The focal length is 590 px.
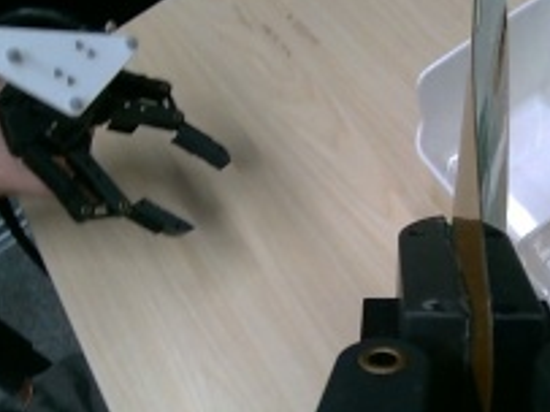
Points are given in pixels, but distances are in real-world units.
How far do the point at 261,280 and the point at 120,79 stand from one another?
6.58 inches

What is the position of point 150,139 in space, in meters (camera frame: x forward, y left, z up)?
(0.539, 0.104, 0.057)

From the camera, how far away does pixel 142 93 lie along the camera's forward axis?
1.420 ft

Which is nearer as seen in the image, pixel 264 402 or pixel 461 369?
pixel 461 369

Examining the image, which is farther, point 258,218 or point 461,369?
point 258,218

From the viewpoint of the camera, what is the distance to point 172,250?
476mm

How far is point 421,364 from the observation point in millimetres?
67

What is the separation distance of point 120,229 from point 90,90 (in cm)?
16.6

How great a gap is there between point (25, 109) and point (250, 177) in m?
0.164

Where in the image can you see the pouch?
[486,98]

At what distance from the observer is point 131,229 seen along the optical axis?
19.68 inches

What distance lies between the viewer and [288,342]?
1.333ft

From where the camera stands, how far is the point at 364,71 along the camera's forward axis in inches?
19.39

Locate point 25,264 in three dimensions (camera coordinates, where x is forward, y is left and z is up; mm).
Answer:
(1450, 548, -133)

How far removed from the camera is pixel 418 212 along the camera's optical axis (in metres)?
0.416

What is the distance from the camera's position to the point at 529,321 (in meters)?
0.072

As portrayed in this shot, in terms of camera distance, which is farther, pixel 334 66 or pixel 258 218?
pixel 334 66

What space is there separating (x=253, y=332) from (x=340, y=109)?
7.49 inches
